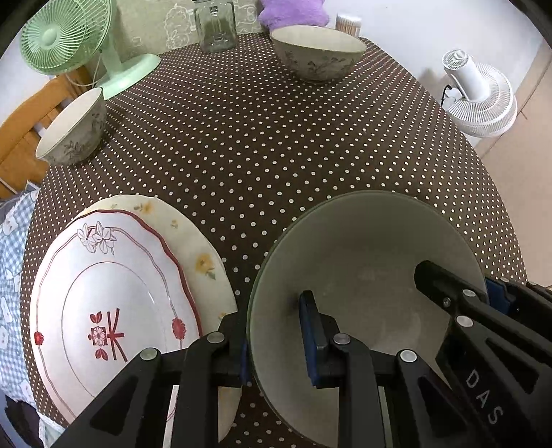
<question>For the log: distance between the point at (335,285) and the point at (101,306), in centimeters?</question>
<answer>16.3 centimetres.</answer>
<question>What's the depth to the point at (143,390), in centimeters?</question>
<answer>4.4 centimetres.</answer>
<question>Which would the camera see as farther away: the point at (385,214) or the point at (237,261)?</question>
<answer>The point at (237,261).</answer>
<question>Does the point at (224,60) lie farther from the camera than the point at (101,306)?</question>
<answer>Yes.</answer>
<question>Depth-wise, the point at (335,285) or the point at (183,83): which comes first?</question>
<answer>The point at (335,285).</answer>
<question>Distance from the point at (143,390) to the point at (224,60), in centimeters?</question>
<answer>42.2 centimetres.</answer>
